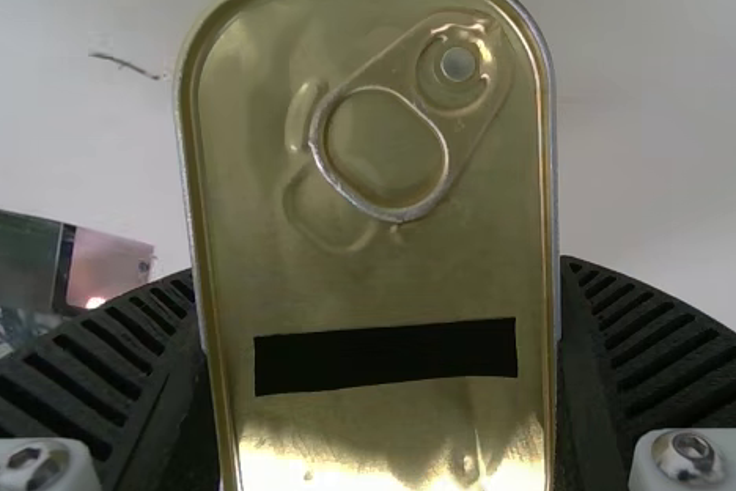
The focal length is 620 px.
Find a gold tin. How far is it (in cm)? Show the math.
Location: (365, 114)
Edge pixels: (198, 295), (558, 272)
Size in the image = sqrt((558 - 198)**2 + (295 - 272)**2) = 361 px
Physical size ~ 5.3 cm
Distance = focal length * physical size / size in the image = 620 * 5.3 / 361 = 9.1 cm
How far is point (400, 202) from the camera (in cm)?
9.1
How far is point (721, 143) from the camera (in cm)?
20.2
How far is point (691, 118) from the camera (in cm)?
20.1
